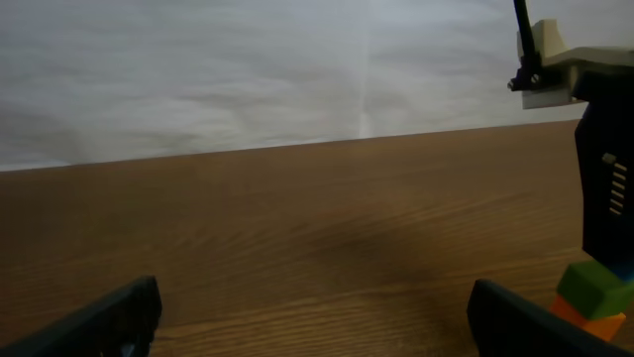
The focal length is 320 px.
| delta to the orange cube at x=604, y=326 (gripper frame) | right 19.6 cm, down 11.3 cm, forward 9.3 cm |
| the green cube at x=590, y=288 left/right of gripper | right |
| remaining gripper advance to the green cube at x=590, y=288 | 9.7 cm |
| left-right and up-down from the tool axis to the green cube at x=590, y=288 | right 18.0 cm, down 8.4 cm |
